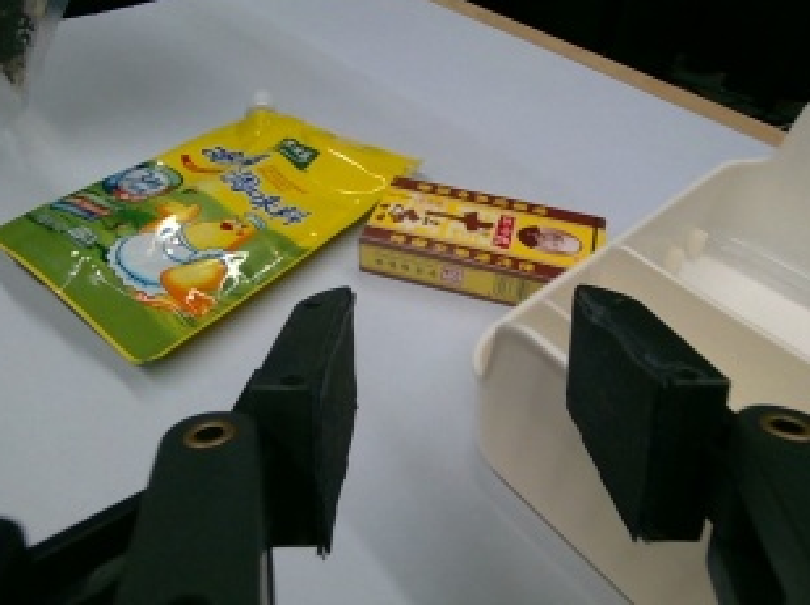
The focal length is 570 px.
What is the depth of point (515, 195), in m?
0.36
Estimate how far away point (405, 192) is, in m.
0.32
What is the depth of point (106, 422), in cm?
23.4
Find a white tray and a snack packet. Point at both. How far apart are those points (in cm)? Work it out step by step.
White tray: at (800, 263), depth ≈ 30.4 cm
Snack packet: at (169, 242), depth ≈ 28.7 cm
Gap in the image plane ≈ 33.1 cm
Depth gap = 30.4 - 28.7 = 1.7 cm
Distance = sqrt(gap in the image plane^2 + depth gap^2) = sqrt(33.1^2 + 1.7^2) = 33.1 cm
